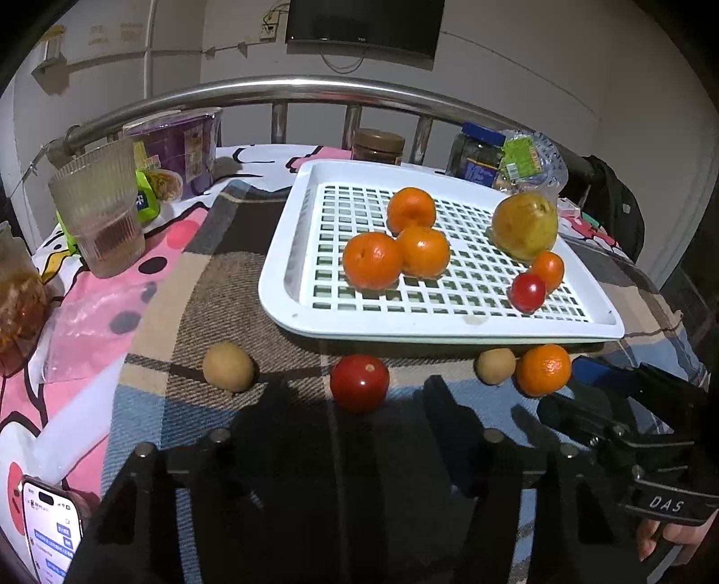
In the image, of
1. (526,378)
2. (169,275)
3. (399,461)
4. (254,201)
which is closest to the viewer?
(399,461)

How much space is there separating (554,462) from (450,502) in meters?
0.067

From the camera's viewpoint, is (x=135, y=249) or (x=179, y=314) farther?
(x=135, y=249)

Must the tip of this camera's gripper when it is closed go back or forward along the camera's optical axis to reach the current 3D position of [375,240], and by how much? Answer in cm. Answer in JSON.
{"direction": "forward", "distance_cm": 3.1}

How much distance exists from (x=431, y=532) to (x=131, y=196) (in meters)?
0.319

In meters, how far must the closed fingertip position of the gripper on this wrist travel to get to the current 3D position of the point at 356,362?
0.010

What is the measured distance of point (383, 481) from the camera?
0.369 feet

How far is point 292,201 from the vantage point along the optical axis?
8.25 inches

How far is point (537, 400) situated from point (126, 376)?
0.847 ft

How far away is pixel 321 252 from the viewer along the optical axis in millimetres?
205

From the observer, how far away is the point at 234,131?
0.431 meters

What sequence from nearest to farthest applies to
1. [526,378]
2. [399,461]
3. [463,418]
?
[463,418], [399,461], [526,378]

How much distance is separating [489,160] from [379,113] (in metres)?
0.262

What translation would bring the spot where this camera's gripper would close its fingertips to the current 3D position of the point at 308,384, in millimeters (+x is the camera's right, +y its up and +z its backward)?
(-25, -6, -13)

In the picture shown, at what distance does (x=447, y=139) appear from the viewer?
47.2cm

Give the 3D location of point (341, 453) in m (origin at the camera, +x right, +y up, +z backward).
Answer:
(-0.007, -0.070, -0.120)

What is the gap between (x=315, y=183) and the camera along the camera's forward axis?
27.8 centimetres

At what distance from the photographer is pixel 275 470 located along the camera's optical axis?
4.28 inches

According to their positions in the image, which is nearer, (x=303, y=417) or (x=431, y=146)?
(x=303, y=417)

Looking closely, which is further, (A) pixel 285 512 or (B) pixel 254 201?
(B) pixel 254 201

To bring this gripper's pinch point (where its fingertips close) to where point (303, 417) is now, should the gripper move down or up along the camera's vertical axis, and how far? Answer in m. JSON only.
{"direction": "down", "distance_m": 0.020}

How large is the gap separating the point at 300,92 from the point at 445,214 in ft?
1.189

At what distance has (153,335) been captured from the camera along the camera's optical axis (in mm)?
135

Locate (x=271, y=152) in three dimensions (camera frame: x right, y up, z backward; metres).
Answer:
(-0.143, 0.267, -0.401)

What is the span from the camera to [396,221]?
0.223 meters

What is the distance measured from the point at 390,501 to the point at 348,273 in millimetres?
129

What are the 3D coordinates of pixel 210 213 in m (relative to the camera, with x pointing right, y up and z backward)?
(-0.144, 0.096, -0.236)
